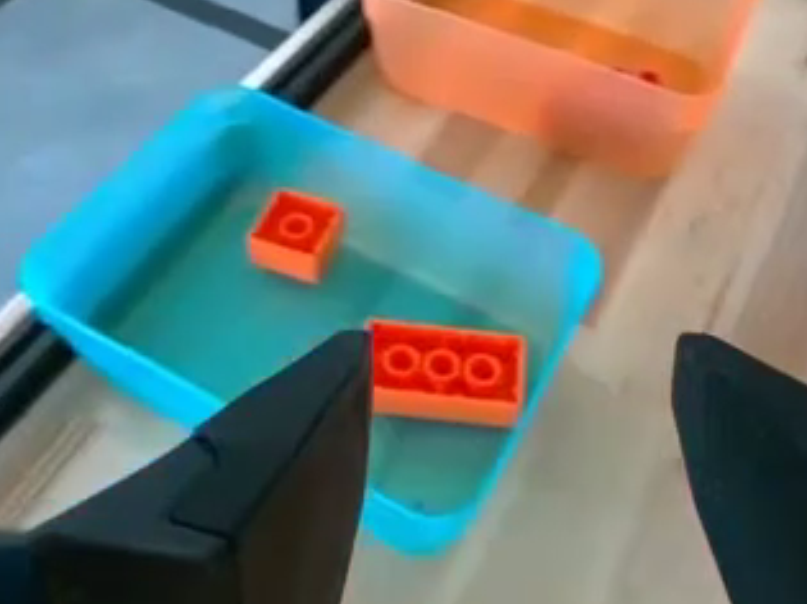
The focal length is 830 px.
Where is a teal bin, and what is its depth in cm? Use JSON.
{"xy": [190, 323], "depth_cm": 35.9}
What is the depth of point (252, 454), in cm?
7.1
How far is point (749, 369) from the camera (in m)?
0.09
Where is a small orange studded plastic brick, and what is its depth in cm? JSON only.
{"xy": [447, 372], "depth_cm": 33.6}
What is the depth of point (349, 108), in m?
0.45
